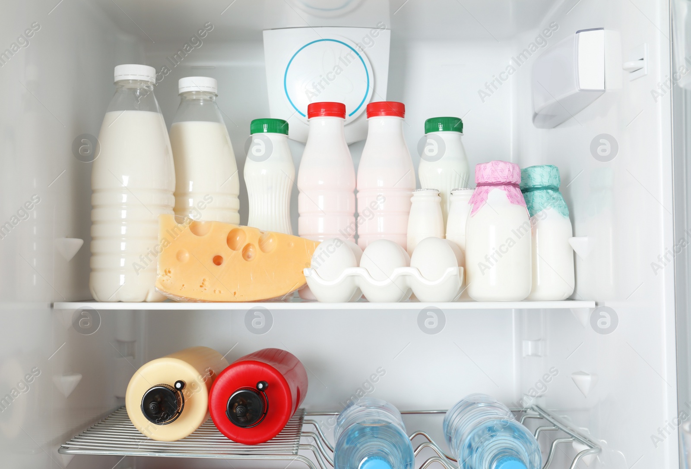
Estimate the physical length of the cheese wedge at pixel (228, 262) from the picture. 15.1 cm
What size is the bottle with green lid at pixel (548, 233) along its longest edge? 14.0 cm
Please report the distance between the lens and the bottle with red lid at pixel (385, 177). 76.8 cm
